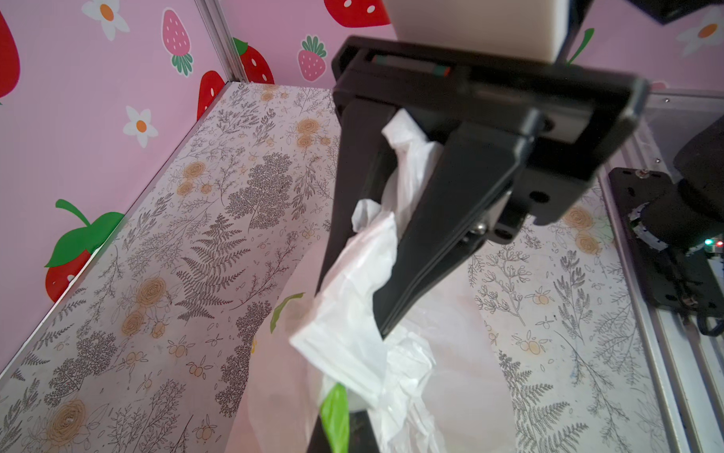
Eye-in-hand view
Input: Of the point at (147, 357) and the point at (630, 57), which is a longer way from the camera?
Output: The point at (630, 57).
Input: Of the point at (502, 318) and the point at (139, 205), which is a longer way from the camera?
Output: The point at (139, 205).
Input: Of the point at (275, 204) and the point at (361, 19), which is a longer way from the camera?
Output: The point at (361, 19).
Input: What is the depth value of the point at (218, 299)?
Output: 336 mm.
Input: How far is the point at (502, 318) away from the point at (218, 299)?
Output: 355 mm.
